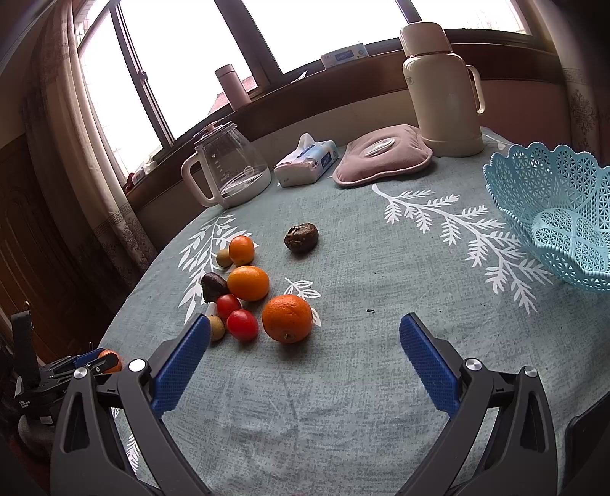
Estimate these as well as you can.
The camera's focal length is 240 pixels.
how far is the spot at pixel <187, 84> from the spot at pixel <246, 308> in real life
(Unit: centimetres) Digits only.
98.5
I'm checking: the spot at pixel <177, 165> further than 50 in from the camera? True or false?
false
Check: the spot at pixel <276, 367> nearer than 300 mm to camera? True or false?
true
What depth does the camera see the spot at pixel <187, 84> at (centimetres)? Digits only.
71.0
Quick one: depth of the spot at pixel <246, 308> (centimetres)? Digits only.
23.6
